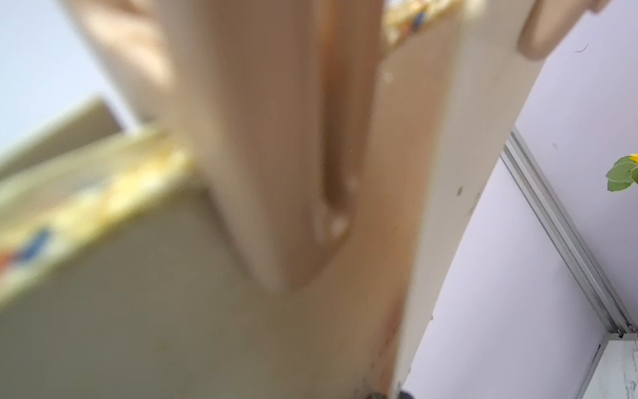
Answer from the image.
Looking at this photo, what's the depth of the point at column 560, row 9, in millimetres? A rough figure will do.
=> Looks like 66 millimeters.
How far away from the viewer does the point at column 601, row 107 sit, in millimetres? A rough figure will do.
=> Estimated at 473 millimeters.
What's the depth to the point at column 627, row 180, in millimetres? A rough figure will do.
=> The point at column 627, row 180 sits about 396 millimeters away.
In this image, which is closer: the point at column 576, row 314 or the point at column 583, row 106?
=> It looks like the point at column 583, row 106 is nearer.
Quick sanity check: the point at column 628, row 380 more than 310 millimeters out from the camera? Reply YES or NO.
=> YES
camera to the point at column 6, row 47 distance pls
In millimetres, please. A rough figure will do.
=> Around 388 millimeters.
